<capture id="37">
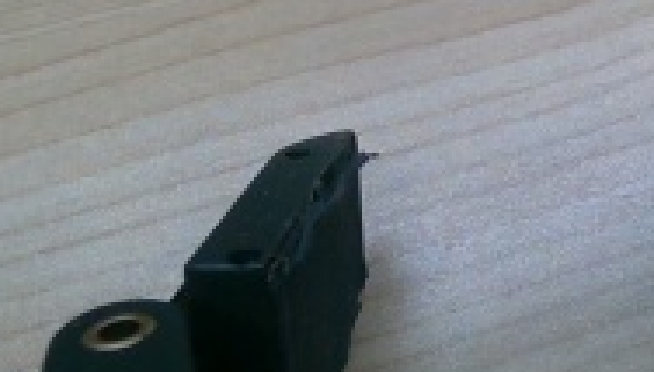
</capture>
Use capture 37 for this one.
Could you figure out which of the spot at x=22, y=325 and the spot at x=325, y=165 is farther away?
The spot at x=22, y=325
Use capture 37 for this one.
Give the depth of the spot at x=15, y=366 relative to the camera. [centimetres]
About 11.6 centimetres
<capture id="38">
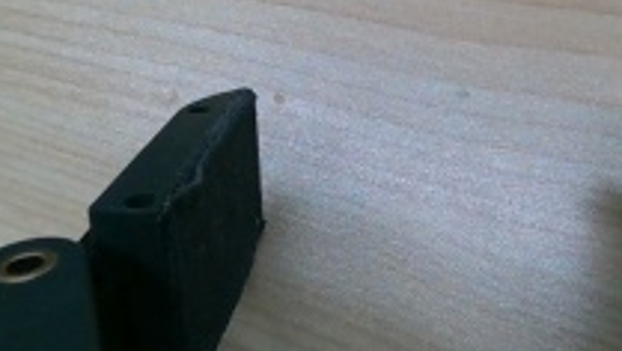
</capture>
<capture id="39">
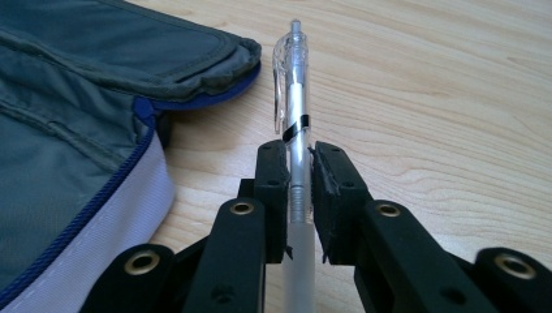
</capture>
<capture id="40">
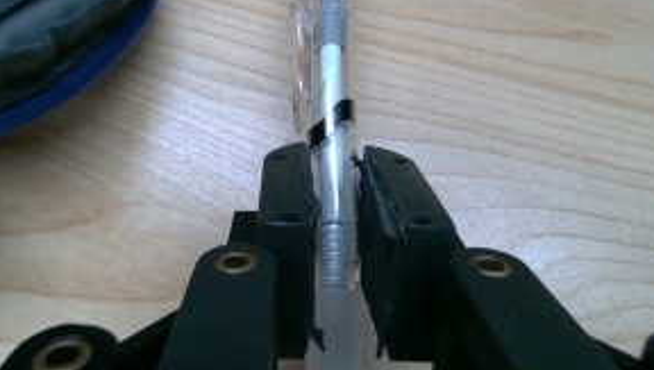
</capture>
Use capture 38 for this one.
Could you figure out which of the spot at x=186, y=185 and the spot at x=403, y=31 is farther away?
The spot at x=403, y=31
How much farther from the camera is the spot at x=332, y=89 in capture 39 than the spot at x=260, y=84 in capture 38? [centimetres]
7.9 centimetres
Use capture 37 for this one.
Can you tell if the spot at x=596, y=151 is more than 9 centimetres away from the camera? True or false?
True
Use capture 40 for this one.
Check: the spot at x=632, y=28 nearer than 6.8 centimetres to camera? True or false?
False
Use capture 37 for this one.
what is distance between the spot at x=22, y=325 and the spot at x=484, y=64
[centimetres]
About 8.0 centimetres
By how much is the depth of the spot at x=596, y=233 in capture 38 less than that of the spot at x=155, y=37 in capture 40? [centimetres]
3.6 centimetres
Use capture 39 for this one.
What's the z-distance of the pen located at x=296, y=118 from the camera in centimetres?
About 10.6 centimetres
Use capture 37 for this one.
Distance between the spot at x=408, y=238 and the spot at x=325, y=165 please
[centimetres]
About 3.2 centimetres
